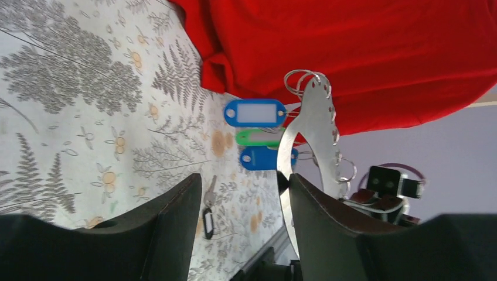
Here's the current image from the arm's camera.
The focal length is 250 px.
On which side, left or right, of the fingers is the thin silvery key at (209, 196)? left
What's the z-distance of the thin silvery key at (209, 196) from the camera? ~39 centimeters
